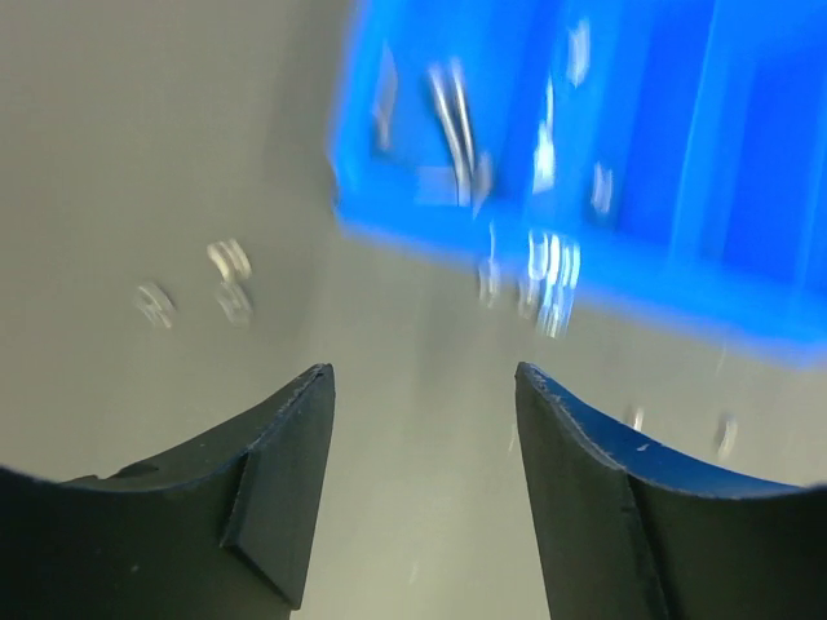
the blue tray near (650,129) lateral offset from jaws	Right by 13.1 cm.
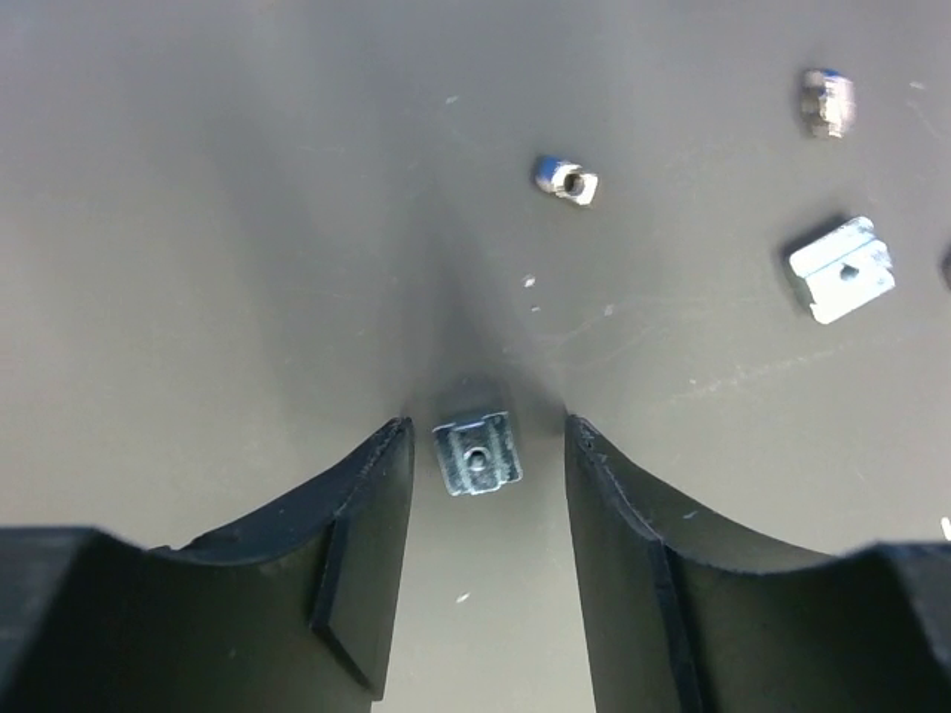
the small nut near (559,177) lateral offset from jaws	Right by 1.6 cm.
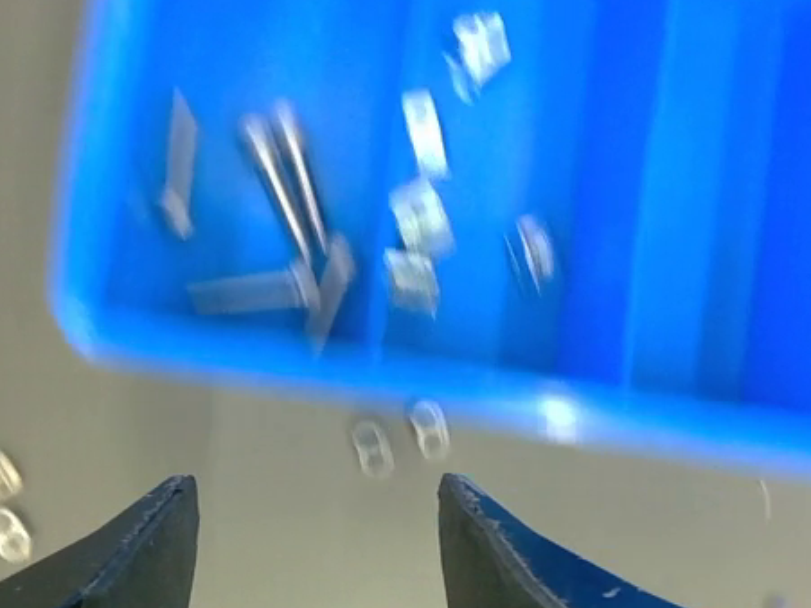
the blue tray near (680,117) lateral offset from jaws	Right by 14.9 cm.
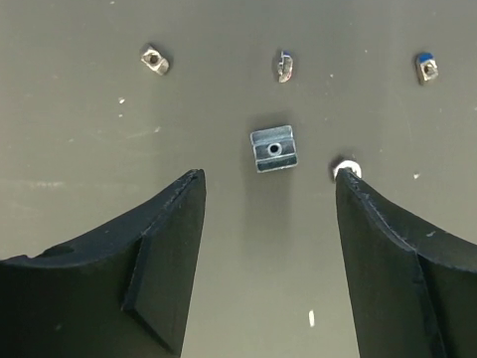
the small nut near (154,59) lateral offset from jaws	Left by 5.4 cm.
